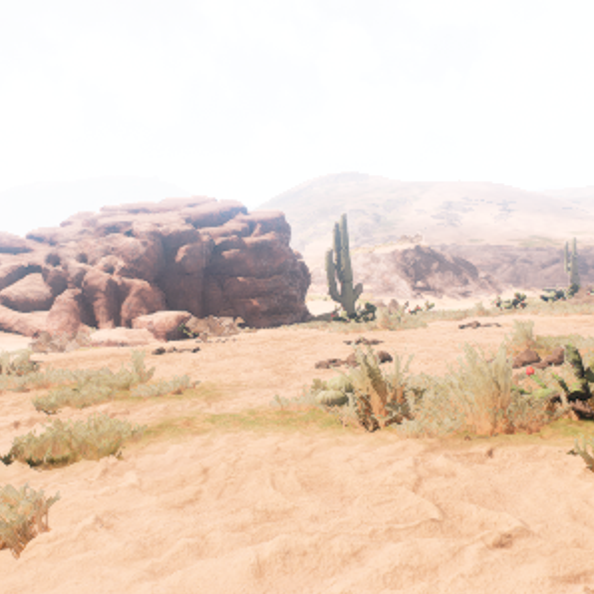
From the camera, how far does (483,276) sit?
36136mm

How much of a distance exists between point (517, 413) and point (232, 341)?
29.8 ft

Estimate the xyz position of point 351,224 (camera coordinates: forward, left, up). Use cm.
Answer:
(7132, -580, 796)

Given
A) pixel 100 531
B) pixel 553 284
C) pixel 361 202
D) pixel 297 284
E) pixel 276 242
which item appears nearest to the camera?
pixel 100 531

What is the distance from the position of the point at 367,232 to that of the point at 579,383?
218 feet

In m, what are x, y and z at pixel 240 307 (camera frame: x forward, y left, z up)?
(17.38, 1.61, -0.32)

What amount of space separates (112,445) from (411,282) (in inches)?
1151

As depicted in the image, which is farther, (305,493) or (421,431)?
(421,431)

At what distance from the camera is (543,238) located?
62.7 metres

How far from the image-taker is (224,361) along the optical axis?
7.56 m

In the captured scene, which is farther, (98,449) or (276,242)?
(276,242)

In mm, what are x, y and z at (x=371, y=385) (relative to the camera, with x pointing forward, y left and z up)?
(3344, -375, -464)

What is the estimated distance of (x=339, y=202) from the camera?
77.9 metres

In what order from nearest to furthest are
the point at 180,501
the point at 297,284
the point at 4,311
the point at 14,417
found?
the point at 180,501
the point at 14,417
the point at 4,311
the point at 297,284

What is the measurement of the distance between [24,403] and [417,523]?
4.48 meters

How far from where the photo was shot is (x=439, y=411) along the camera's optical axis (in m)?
3.02

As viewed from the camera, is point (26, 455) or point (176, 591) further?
point (26, 455)

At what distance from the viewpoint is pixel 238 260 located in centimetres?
1826

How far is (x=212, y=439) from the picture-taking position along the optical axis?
325 centimetres

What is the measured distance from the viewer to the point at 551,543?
168cm

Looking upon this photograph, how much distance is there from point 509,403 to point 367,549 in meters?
1.49

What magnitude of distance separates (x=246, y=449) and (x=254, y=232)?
57.7 feet

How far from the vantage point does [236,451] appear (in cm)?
296
